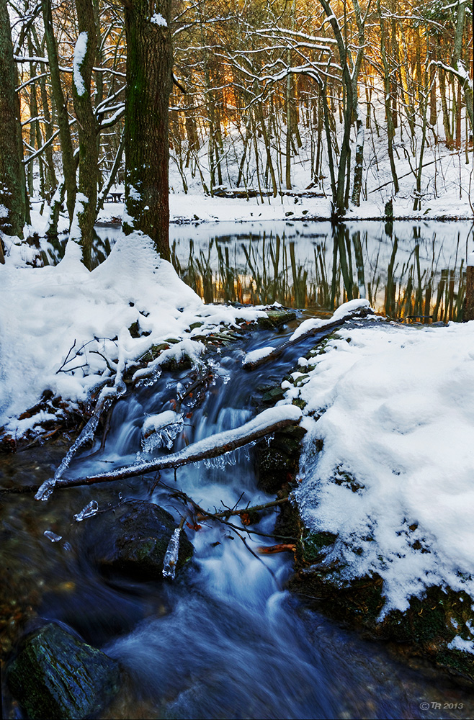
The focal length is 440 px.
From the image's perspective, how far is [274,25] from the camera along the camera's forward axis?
58.3 feet

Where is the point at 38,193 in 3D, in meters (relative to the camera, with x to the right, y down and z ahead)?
(-19.30, -16.22, 42.81)

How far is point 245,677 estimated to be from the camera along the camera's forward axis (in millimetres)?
2371

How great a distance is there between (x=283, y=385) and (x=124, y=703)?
8.51 feet

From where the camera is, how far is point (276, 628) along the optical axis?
2.67 m

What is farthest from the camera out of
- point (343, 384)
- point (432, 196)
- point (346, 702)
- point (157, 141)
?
point (432, 196)

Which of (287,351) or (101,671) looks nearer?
(101,671)

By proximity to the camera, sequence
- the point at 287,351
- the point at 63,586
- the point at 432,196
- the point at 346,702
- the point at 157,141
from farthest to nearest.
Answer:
the point at 432,196
the point at 157,141
the point at 287,351
the point at 63,586
the point at 346,702

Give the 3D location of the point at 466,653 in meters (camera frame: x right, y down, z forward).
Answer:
(1.12, 1.43, 2.15)

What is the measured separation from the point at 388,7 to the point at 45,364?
1145 inches

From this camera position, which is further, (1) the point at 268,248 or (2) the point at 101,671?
(1) the point at 268,248

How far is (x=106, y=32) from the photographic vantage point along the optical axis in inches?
475

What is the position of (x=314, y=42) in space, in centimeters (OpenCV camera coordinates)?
(395, -1620, 2242)

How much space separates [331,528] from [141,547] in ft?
4.21

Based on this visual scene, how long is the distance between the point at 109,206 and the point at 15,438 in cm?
3479

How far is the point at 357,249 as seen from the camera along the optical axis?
14.3 metres

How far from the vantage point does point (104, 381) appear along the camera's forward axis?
187 inches

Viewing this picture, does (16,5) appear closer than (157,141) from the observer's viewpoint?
No

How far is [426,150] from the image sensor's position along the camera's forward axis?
32219mm

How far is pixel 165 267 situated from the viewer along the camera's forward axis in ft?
20.6

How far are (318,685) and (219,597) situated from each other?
0.83m

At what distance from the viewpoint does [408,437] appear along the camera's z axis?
2.75 m

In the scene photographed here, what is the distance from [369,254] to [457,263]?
2678 millimetres
